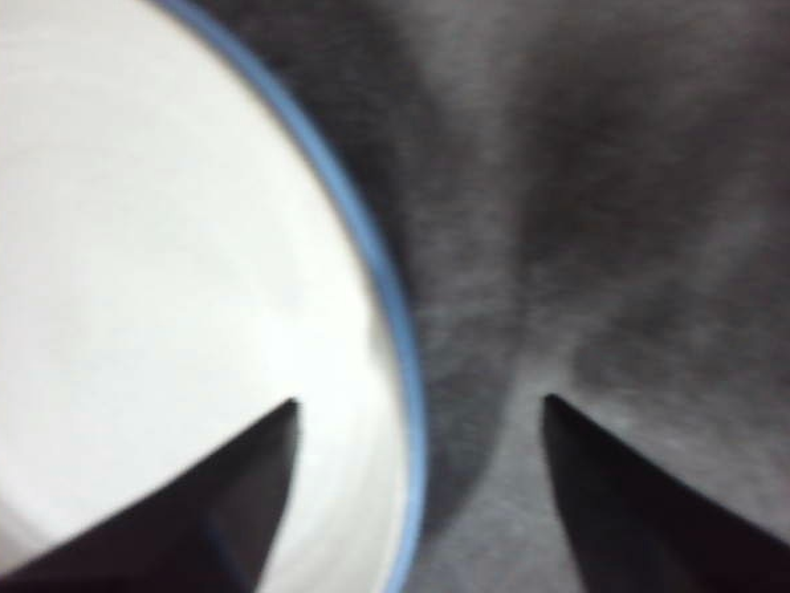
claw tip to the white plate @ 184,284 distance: 7.4 cm
